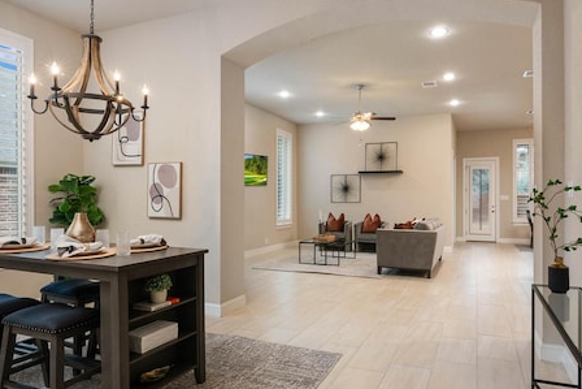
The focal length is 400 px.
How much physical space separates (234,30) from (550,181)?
124 inches

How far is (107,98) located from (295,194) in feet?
25.9

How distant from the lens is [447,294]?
489 cm

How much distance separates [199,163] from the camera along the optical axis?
13.9 feet

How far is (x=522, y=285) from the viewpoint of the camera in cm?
533

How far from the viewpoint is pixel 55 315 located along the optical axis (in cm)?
208

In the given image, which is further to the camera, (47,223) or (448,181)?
(448,181)

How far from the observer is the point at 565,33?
280 centimetres

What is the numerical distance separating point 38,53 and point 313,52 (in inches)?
124

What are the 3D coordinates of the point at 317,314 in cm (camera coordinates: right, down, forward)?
(28, 124, 408)

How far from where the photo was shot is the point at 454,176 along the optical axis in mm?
9813

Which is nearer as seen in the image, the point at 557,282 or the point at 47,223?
the point at 557,282

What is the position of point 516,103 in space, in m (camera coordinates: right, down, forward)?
(4.44, -1.78, 7.76)

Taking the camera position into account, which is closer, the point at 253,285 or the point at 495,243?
the point at 253,285

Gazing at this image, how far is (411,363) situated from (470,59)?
14.3ft

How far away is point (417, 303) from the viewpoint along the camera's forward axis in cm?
446

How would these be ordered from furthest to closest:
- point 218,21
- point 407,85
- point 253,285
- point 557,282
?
point 407,85, point 253,285, point 218,21, point 557,282

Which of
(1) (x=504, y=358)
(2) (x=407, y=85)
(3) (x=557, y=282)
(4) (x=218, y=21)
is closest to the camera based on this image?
(3) (x=557, y=282)

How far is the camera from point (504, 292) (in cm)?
498

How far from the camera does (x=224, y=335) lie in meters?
3.49

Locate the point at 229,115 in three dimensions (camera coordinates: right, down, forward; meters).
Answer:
(-0.64, -0.83, 4.30)

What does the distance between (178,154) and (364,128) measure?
3.58 metres

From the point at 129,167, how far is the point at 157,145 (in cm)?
47
